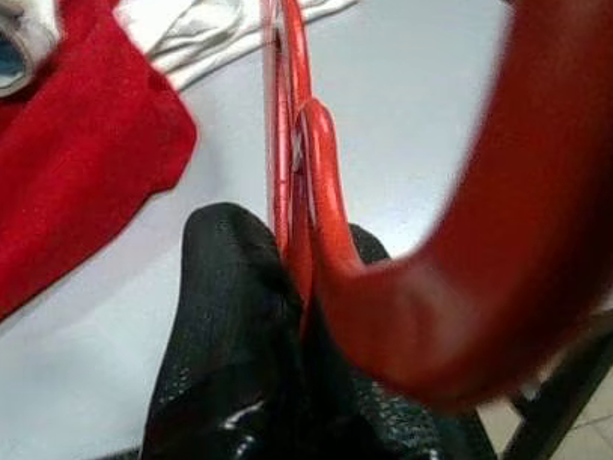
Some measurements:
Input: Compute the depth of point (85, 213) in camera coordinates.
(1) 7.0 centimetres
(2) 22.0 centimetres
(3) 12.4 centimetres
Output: 2
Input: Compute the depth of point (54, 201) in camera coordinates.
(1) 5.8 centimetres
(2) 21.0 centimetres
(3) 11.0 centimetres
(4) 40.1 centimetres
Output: 2
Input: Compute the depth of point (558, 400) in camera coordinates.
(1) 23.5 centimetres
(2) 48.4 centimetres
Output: 2
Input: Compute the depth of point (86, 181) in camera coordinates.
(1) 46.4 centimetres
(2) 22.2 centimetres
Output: 2
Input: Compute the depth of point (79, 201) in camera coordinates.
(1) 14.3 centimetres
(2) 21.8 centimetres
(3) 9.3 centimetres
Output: 2
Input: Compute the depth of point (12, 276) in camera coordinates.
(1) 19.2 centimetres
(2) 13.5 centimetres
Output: 1
